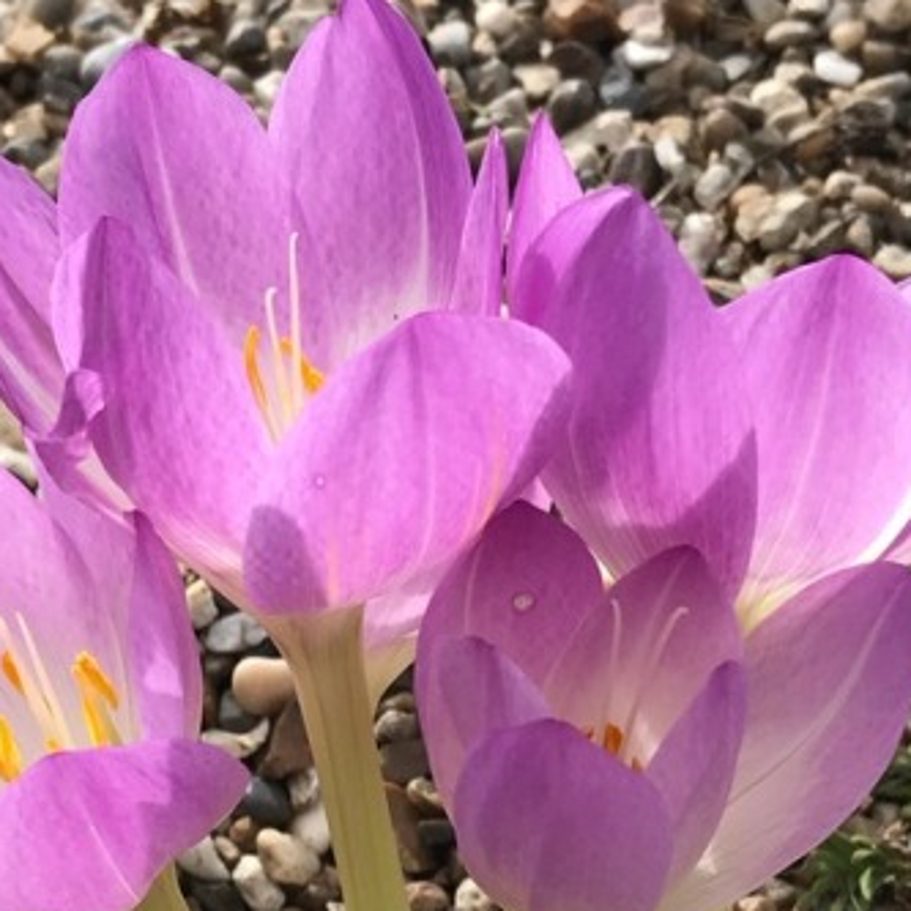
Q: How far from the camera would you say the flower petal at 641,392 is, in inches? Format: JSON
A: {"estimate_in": 14.4}
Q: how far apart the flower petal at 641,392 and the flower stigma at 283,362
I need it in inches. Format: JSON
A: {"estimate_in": 2.3}
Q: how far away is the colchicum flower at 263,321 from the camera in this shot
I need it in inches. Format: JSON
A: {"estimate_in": 16.1}
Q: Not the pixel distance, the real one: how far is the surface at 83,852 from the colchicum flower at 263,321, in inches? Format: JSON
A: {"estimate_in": 3.0}
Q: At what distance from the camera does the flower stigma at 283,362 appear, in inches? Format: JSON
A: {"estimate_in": 16.1}
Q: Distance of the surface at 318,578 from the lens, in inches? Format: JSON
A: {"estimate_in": 14.6}
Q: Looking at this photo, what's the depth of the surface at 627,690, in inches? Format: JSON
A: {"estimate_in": 15.1}
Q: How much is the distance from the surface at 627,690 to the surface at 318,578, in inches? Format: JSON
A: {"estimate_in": 1.6}
